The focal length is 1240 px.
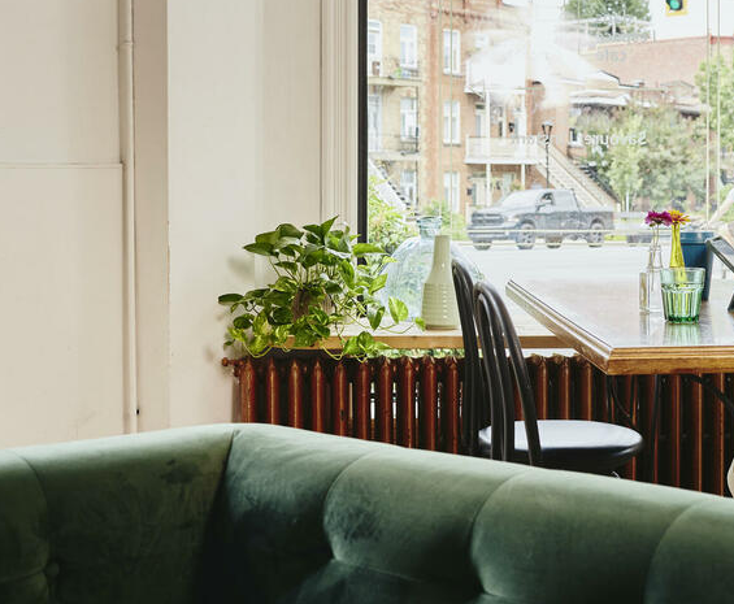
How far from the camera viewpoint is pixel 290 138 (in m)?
3.92

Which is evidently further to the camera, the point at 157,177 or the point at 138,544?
the point at 157,177

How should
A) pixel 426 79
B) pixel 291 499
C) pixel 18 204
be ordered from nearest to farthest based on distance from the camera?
pixel 291 499 < pixel 18 204 < pixel 426 79

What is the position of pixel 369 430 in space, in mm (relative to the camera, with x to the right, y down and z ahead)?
(8, 392, 3831)

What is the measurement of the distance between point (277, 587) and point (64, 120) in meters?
2.20

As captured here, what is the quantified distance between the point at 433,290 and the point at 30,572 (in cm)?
240

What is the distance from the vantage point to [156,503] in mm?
1702

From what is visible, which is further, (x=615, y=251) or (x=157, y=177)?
(x=615, y=251)

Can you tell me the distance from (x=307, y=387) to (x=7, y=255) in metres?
0.97

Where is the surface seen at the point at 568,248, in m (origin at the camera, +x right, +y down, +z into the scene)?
(0.69, -0.18, 4.26)

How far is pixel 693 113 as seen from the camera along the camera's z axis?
4.28 metres

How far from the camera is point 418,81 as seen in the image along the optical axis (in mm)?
4169

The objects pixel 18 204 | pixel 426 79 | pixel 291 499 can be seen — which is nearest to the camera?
pixel 291 499

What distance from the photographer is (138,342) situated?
365 centimetres

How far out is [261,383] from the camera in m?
3.73

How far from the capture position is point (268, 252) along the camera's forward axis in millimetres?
3697

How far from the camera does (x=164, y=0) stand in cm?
352

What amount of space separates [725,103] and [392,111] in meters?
1.16

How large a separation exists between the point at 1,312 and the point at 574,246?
1927 mm

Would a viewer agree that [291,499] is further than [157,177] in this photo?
No

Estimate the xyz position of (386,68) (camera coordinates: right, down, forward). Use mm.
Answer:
(66, -787, 4148)

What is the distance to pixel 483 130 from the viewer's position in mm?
4221

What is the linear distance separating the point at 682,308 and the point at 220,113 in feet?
5.52
